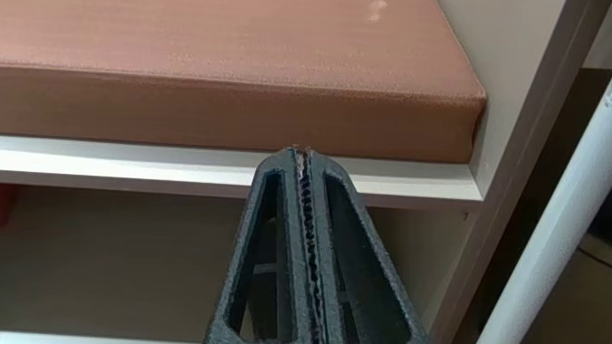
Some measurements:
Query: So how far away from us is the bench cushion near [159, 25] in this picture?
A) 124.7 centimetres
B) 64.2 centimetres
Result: B
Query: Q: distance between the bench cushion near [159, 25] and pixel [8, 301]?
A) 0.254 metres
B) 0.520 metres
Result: B
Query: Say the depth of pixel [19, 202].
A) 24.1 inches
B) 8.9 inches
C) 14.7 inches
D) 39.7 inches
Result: D
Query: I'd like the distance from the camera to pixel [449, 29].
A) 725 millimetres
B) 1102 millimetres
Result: A
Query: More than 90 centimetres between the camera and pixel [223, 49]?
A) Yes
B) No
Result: B
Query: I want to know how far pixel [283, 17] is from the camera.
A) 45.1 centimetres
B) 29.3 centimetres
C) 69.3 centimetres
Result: C
